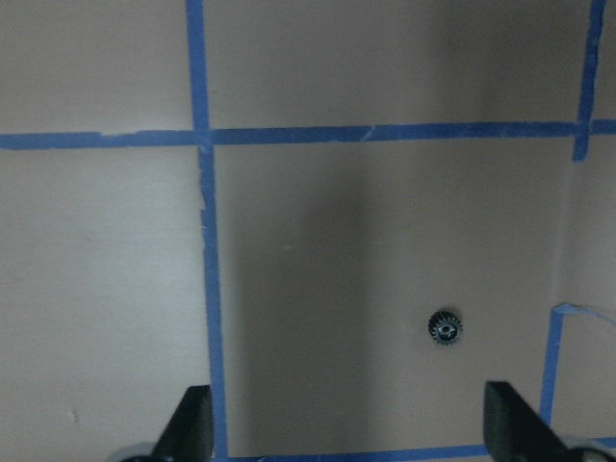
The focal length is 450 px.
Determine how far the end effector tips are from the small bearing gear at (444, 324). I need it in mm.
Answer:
roughly 172 millimeters
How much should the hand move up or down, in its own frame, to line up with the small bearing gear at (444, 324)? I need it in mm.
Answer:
down 24 millimeters
